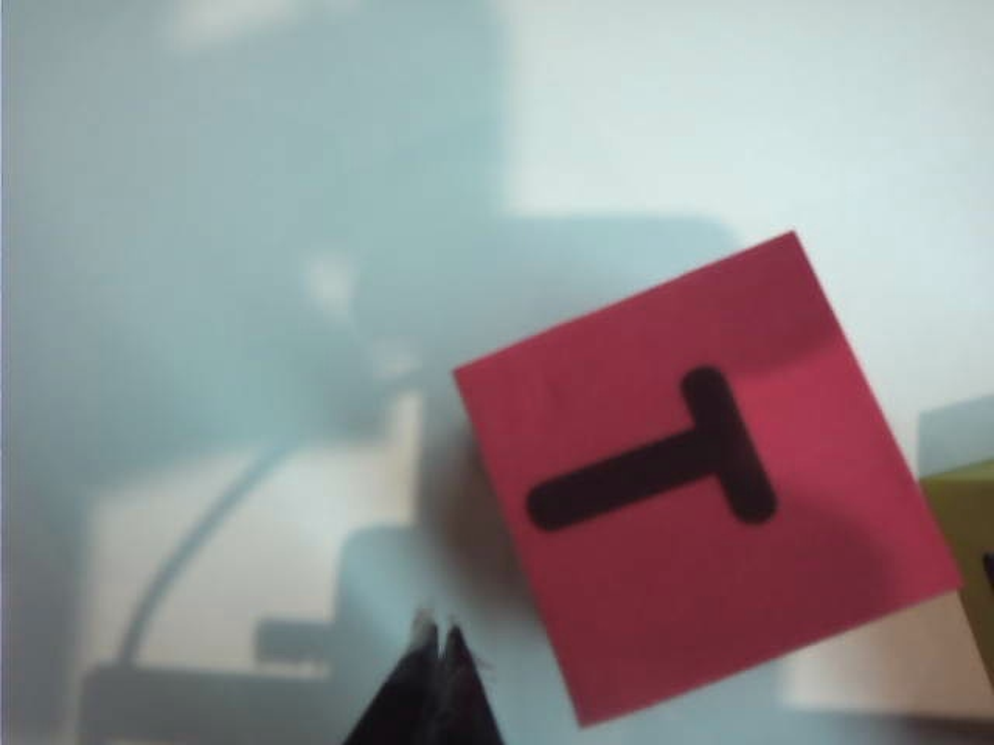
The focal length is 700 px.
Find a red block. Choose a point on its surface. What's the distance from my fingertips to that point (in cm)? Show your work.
Where the fingertips would meet: pixel (439, 645), depth ≈ 9.6 cm
Red block: pixel (712, 503), depth ≈ 9.1 cm
Ahead = object depth - fingertip depth = 9.1 - 9.6 = -0.5 cm
Right of the fingertips ≈ 3.5 cm
Down from the fingertips ≈ -2.0 cm
Distance = sqrt(ahead^2 + right^2 + down^2) = sqrt((-0.5)^2 + 3.5^2 + (-2.0)^2) = 4.1 cm
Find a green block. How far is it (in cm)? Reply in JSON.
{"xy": [960, 495], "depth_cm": 12.2}
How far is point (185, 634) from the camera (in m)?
0.15
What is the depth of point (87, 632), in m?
0.15
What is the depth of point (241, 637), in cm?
14.6
